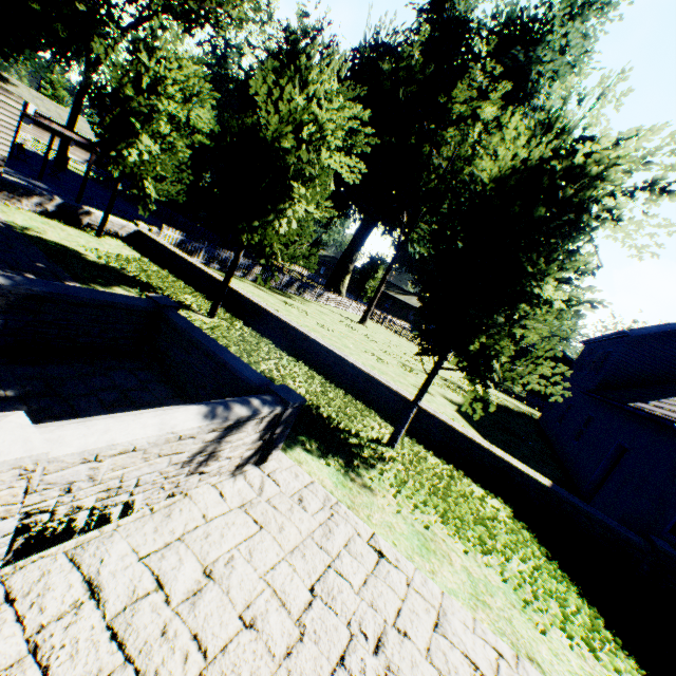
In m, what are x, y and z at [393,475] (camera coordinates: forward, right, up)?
(6.41, 1.05, -2.61)

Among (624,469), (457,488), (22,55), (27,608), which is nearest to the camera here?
(27,608)

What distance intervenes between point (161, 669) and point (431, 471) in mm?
6073

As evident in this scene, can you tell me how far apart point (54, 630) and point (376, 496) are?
414cm

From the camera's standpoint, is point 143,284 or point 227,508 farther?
point 143,284

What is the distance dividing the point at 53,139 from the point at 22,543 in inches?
1024

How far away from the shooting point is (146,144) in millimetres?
11727

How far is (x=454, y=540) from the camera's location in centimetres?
536

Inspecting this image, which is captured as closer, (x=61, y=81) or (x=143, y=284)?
(x=143, y=284)

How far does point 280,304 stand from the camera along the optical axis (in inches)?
757

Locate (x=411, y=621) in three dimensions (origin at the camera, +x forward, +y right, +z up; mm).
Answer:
(3553, 772, -2981)

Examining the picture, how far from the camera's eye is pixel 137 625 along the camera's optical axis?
2.42 meters

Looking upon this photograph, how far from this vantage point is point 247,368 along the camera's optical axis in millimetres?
5109

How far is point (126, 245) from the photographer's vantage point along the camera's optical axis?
14203mm

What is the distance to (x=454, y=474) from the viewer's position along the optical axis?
756cm

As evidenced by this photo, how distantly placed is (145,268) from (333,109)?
8298 mm

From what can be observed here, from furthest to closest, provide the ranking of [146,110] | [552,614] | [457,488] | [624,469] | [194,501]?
[146,110]
[624,469]
[457,488]
[552,614]
[194,501]

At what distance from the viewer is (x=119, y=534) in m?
2.96

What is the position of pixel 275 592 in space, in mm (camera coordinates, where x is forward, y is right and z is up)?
(3145, -585, -2363)

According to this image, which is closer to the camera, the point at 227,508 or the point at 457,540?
the point at 227,508

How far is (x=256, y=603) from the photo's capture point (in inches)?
117

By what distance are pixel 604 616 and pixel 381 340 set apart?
2179 centimetres

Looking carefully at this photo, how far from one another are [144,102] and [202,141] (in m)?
41.4
